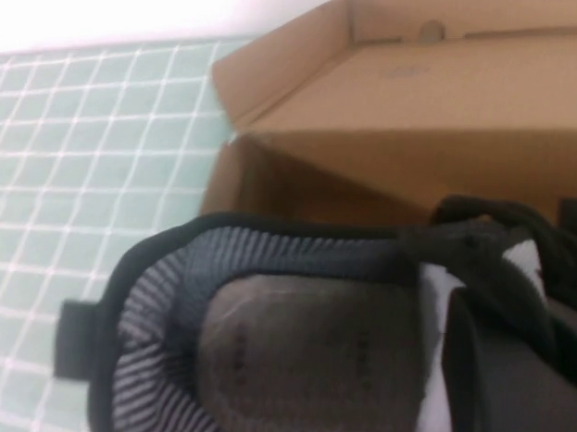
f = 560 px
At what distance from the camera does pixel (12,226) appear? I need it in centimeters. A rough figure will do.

62 cm

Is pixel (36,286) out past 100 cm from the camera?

No

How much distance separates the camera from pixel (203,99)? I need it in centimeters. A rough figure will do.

61 cm

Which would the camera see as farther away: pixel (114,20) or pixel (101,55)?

Pixel (101,55)

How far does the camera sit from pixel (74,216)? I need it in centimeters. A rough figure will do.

59 cm

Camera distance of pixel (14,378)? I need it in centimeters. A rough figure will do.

50 cm

